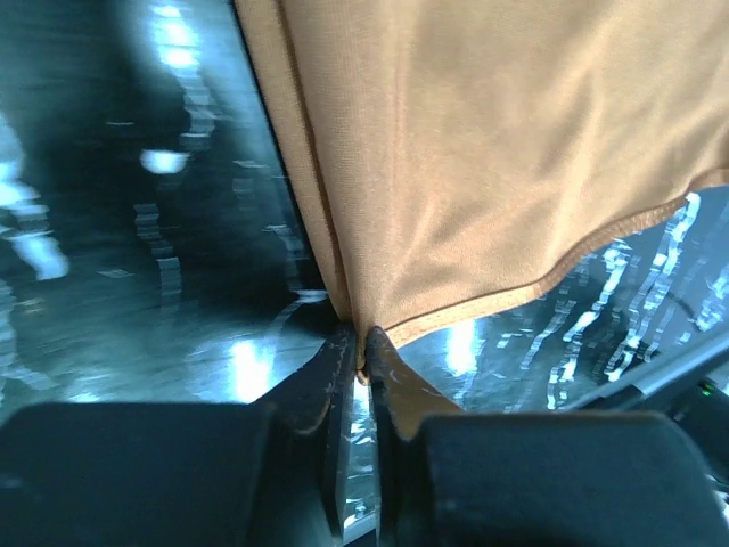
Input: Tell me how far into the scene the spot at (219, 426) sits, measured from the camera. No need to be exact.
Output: 40 mm
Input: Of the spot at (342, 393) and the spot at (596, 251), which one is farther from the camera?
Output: the spot at (596, 251)
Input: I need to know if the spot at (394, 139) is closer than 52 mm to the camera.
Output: no
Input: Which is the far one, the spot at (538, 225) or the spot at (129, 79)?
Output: the spot at (538, 225)
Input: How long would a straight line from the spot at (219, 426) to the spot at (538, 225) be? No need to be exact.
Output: 148 mm
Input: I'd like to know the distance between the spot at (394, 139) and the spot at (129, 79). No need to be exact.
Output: 61 mm
